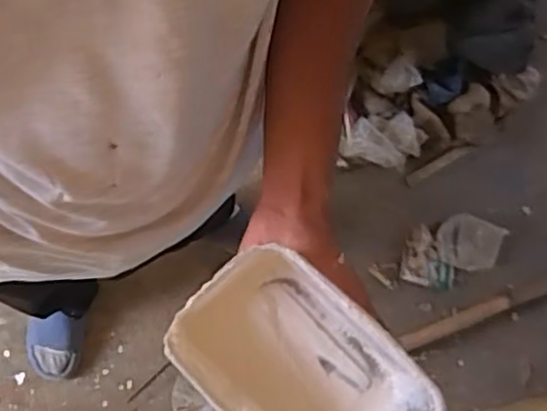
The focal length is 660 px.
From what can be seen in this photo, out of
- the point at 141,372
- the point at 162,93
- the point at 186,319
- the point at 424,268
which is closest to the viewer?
the point at 162,93

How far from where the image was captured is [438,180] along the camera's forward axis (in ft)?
5.364

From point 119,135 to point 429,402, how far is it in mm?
271

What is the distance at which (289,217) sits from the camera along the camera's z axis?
0.500 m

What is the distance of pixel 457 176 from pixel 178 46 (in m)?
1.387

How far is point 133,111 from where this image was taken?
36.8cm

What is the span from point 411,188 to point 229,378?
1204mm

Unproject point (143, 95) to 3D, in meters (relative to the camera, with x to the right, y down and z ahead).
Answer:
(-0.073, -0.061, 0.356)

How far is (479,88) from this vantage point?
1.593 m

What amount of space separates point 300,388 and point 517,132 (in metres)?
1.294

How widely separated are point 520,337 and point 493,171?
36.8 centimetres

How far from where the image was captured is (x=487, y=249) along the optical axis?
1569 mm

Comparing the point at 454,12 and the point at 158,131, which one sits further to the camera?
the point at 454,12

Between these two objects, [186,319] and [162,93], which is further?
[186,319]

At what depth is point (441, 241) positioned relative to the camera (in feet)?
5.207

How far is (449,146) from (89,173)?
1299 mm

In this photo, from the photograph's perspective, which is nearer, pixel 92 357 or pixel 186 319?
pixel 186 319

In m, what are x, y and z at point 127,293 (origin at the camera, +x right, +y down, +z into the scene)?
(-0.323, 0.193, 1.408)

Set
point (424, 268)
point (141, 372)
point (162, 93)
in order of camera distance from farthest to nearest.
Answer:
point (424, 268)
point (141, 372)
point (162, 93)

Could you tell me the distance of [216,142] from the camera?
483 millimetres

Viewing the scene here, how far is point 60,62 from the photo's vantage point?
0.321m

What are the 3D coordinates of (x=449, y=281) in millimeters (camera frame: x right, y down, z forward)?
(368, 163, 1564)

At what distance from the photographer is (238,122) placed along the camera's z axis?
0.486 meters
